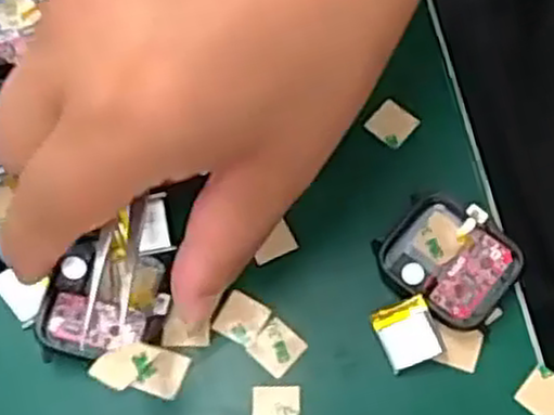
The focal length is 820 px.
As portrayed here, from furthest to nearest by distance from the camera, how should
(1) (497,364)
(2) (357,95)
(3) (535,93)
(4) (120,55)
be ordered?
(3) (535,93)
(1) (497,364)
(2) (357,95)
(4) (120,55)

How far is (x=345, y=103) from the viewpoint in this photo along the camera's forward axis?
9.04 inches

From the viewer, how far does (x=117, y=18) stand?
20.4 cm

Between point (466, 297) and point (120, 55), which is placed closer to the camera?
point (120, 55)

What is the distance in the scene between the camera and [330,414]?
0.267 m

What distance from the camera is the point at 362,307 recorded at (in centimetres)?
28.0

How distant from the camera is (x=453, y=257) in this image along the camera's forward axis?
0.910 ft

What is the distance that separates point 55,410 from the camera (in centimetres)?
27.3

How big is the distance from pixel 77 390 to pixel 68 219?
0.076 metres

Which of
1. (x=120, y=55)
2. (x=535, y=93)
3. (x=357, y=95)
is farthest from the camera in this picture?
(x=535, y=93)

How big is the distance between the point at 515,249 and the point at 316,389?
0.270 ft

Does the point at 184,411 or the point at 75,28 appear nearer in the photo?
the point at 75,28

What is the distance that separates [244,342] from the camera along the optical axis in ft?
0.909

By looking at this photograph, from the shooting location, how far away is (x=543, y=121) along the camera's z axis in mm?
314

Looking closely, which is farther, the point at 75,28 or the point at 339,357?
the point at 339,357

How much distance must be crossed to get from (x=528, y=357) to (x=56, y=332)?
15.6 cm

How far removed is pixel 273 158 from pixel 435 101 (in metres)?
0.101

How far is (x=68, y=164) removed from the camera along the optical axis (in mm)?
212

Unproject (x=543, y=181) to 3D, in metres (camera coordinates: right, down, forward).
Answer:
(0.104, -0.010, 0.313)

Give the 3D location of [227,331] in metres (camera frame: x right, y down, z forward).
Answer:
(-0.017, 0.042, 0.279)

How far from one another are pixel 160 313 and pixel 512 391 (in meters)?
0.119

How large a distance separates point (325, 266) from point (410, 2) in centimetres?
9.9

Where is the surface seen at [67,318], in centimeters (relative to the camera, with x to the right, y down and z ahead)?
(-6.8, 3.6, 27.2)
